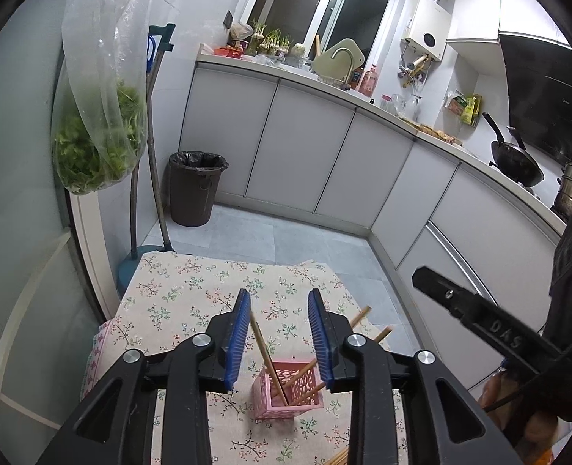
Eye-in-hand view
**Question:** Estimate the distance between the camera and point (408, 256).
**Answer:** 1062 mm

**Question:** Estimate the distance between the camera and point (214, 153).
**Answer:** 1097 mm

**Question:** Estimate the distance between the camera and point (371, 186).
**Answer:** 1273 mm

**Question:** Estimate the distance between the camera and point (342, 192).
**Answer:** 1286 mm

